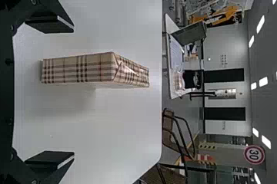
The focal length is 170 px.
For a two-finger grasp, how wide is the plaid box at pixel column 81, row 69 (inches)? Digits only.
1.2
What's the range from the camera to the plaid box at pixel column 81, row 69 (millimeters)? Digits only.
184
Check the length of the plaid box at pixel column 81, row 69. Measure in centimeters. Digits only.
13.9
